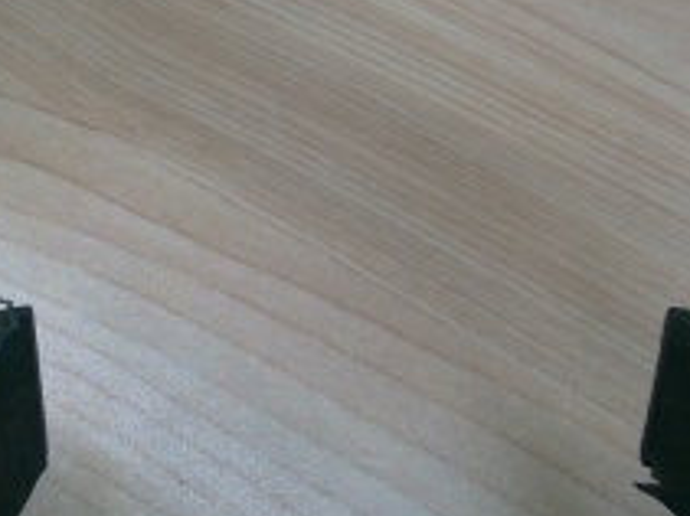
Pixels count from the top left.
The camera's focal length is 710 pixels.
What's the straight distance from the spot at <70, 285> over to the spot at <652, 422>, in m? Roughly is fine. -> 0.10 m
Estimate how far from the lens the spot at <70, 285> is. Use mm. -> 125 mm
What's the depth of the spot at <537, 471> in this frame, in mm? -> 117 mm
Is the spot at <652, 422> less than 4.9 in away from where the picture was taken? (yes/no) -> yes
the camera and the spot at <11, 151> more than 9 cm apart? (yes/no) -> yes
